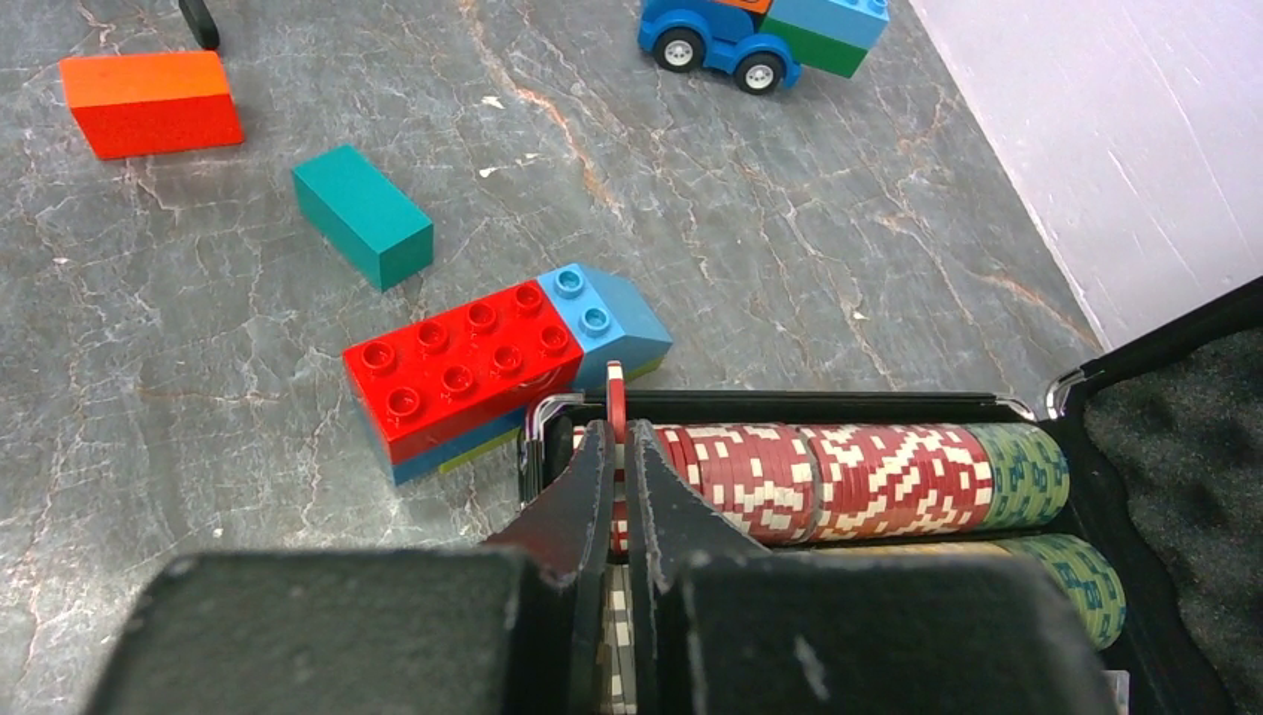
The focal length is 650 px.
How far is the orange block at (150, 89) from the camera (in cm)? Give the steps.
Real size ≈ 3.5 cm
Endpoints: (146, 54), (158, 152)
Apparent size = √((158 − 146)² + (152 − 54)²) = 99 px
Distance = focal length × real size / apparent size = 650 × 3.5 / 99 = 23.0 cm
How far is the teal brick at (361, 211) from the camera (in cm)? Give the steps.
Real size ≈ 5.5 cm
Endpoints: (310, 160), (420, 270)
Apparent size = √((420 − 310)² + (270 − 160)²) = 156 px
Distance = focal length × real size / apparent size = 650 × 5.5 / 156 = 22.9 cm
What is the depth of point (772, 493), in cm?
19.6
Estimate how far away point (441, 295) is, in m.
0.254
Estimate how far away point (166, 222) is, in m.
0.238
